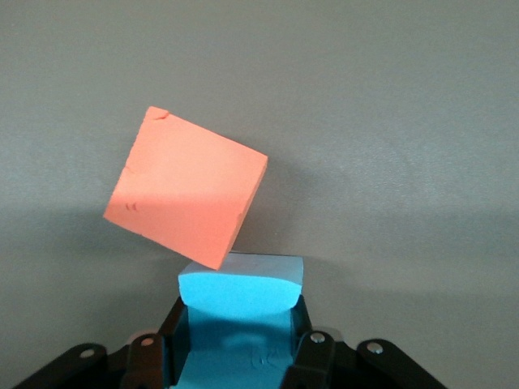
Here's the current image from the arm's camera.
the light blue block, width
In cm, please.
5.6 centimetres
